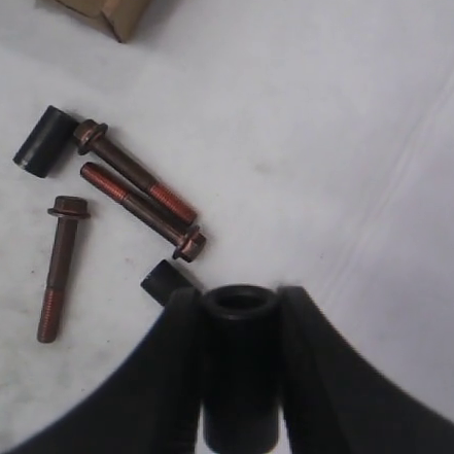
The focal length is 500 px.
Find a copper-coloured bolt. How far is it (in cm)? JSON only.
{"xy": [189, 242], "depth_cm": 24.8}
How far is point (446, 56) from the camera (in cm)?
26.5
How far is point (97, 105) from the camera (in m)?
0.267
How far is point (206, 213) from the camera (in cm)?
26.4
